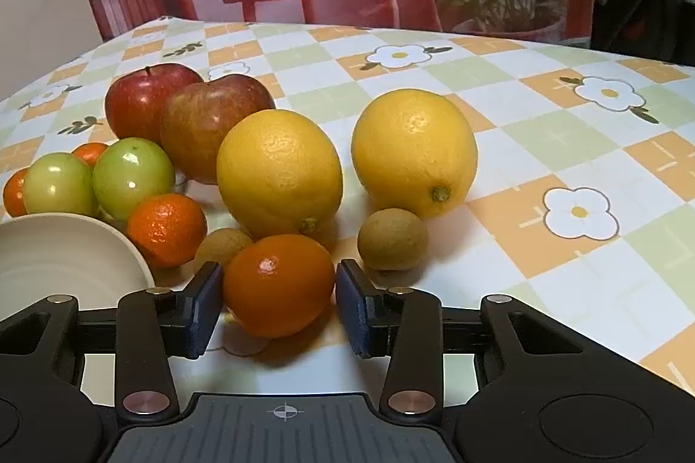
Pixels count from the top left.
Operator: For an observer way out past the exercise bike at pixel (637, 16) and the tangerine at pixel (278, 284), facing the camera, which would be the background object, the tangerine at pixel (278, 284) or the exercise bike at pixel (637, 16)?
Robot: the tangerine
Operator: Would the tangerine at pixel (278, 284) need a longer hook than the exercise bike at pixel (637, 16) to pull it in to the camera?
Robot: no
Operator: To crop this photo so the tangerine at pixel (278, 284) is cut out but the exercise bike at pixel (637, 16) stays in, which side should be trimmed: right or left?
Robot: left
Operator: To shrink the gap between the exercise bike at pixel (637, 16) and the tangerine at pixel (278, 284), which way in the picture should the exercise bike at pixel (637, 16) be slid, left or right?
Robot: left
